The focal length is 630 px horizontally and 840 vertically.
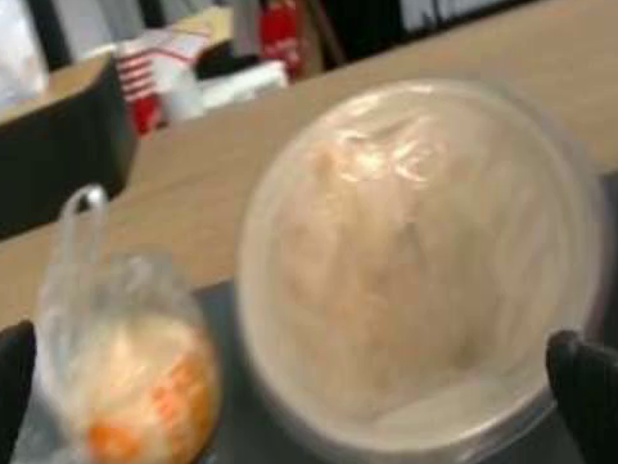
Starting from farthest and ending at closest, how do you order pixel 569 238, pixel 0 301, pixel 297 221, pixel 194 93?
pixel 194 93 → pixel 0 301 → pixel 297 221 → pixel 569 238

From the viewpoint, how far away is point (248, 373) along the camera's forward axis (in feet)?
1.096

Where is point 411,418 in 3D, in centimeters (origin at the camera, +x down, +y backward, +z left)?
(4.6, -20.6, -3.3)

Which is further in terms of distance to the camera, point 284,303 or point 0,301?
point 0,301

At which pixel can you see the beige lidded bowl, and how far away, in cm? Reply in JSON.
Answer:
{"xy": [420, 265], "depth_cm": 32.7}

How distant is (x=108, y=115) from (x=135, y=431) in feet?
1.017

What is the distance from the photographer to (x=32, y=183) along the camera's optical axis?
51.8 centimetres

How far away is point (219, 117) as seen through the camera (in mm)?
602

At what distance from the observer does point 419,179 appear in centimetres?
34.2

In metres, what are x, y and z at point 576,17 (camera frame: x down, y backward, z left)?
(-0.128, -0.548, -0.214)

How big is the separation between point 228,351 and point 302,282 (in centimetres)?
7.1

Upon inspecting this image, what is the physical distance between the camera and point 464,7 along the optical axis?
252.8 cm

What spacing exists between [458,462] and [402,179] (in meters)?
0.168

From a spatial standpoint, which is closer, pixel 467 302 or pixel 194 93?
pixel 467 302

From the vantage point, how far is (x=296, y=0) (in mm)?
2510

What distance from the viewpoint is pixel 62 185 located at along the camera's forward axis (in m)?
0.524

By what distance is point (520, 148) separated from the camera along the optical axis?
0.303m

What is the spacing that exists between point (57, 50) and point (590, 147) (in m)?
0.589
